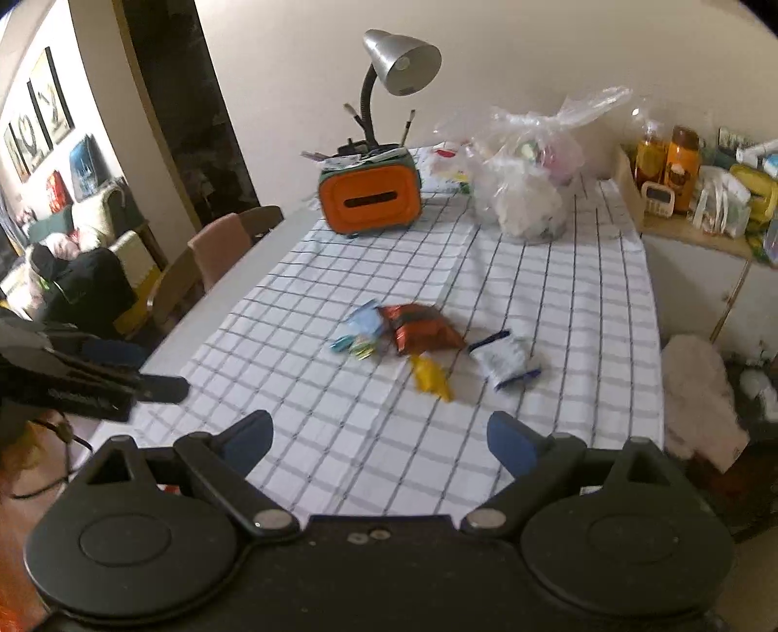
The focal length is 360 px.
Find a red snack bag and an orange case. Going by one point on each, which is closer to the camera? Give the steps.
Red snack bag: pixel (419, 327), depth ≈ 43.9 cm
Orange case: pixel (374, 198), depth ≈ 64.9 cm
Compare the depths: 43.9 < 64.9
Closer to the camera: red snack bag
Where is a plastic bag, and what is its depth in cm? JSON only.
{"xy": [522, 159], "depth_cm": 53.4}
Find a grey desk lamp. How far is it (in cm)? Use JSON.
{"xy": [406, 64], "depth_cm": 57.1}
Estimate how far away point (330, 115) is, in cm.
97.0
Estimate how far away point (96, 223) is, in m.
1.570
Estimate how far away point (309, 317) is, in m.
0.567
